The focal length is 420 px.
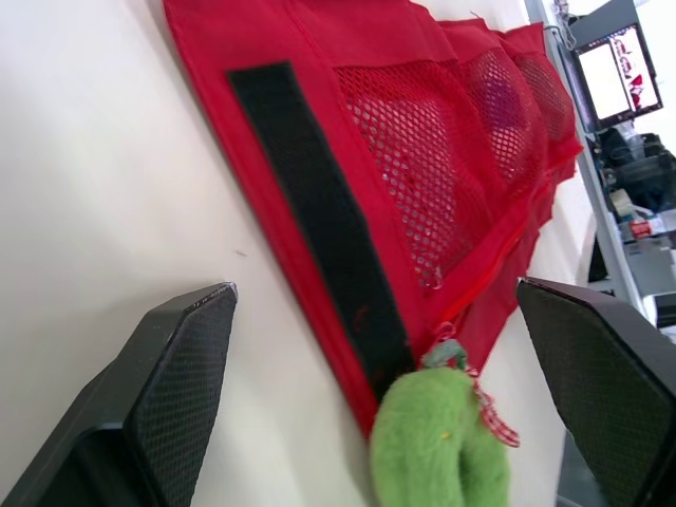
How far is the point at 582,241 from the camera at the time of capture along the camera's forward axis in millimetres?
417

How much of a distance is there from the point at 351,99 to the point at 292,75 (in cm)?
2.7

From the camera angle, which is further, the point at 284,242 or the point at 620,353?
the point at 284,242

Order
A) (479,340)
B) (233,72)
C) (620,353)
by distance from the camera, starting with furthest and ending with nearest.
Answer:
(479,340) → (233,72) → (620,353)

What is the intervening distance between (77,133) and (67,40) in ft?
0.067

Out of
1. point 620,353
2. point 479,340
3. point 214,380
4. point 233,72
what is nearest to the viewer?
point 620,353

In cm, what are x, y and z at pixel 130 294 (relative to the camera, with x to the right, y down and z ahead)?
(-4.2, 0.8, 8.2)

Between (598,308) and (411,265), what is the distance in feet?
0.241

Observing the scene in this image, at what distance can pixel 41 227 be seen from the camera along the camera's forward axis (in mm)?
75

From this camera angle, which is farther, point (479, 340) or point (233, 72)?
point (479, 340)

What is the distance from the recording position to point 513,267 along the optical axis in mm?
223

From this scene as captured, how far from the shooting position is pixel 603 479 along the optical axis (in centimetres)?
6.9

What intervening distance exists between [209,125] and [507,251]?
0.146 meters

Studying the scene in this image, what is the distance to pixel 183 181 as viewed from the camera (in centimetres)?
9.7

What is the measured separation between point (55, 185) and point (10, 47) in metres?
0.027

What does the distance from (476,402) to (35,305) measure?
0.366 ft

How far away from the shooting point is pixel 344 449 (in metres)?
0.109

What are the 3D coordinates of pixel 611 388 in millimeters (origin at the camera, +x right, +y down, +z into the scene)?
(43, 21, 66)

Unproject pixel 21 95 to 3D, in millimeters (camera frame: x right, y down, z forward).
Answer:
(-60, -30, 77)

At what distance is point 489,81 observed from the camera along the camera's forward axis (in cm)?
23.6

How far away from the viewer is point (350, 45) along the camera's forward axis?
6.00 inches

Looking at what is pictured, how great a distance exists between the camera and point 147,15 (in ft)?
0.327

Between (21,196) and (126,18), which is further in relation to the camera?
(126,18)
